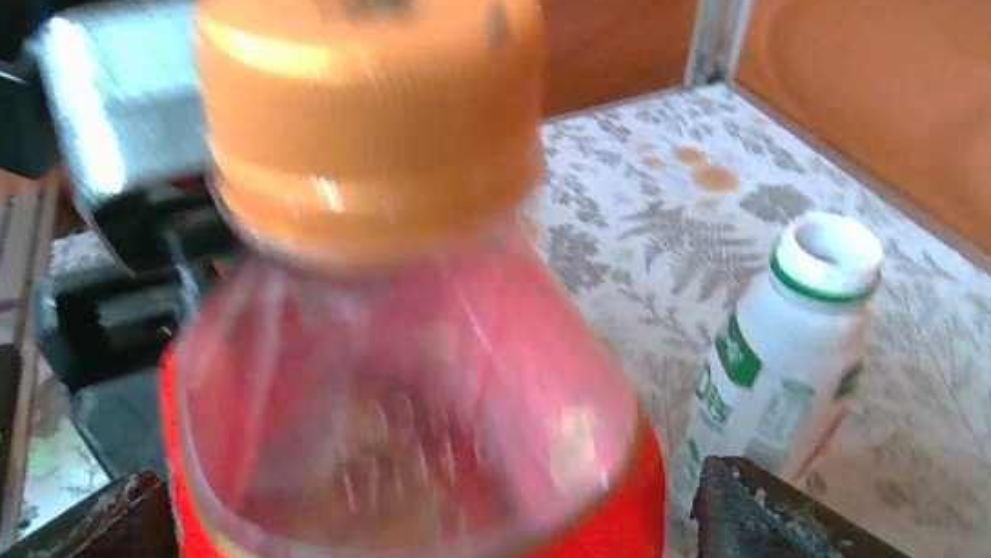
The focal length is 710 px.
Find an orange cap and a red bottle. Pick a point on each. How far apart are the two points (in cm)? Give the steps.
Orange cap: pixel (372, 84), depth ≈ 5.0 cm
Red bottle: pixel (416, 462), depth ≈ 7.1 cm
Gap across the image ≈ 3.2 cm
Depth gap = 7.1 − 5.0 = 2.1 cm
Straight-line distance = √(gap across the image² + depth gap²) = √(3.2² + 2.1²) = 3.8 cm
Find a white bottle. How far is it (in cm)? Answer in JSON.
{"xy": [780, 371], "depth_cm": 30.0}
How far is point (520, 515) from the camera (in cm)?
7.1
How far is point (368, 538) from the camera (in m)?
0.068
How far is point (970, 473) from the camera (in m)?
0.415
